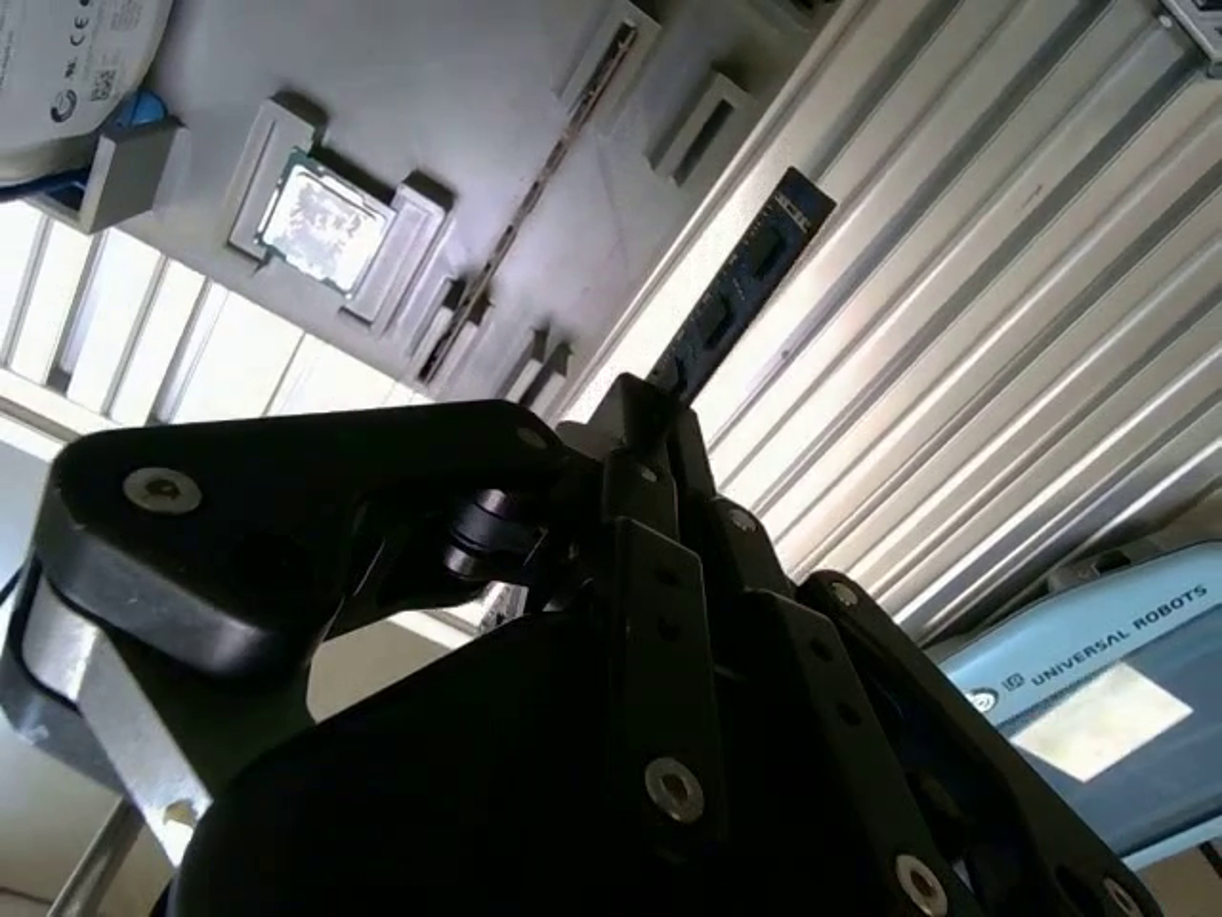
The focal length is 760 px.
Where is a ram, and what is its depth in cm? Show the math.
Location: (743, 287)
Edge pixels: (671, 392), (812, 186)
Size in pixels = sqrt((812 - 671)^2 + (392 - 186)^2) = 250 px
Physical size ≈ 4.6 cm
Distance from the camera = focal length * physical size / size in pixels = 760 * 4.6 / 250 = 14.0 cm
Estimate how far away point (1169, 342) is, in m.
0.298
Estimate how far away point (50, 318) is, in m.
0.291
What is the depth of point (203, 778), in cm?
6.2
